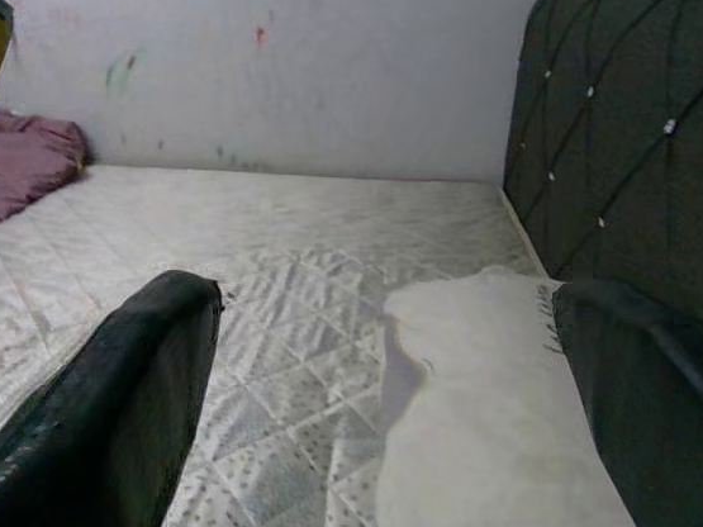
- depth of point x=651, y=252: 24.9 in
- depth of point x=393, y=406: 21.4 in
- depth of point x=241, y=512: 21.7 in
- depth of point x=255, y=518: 21.5 in
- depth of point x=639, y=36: 27.9 in
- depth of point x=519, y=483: 15.8 in
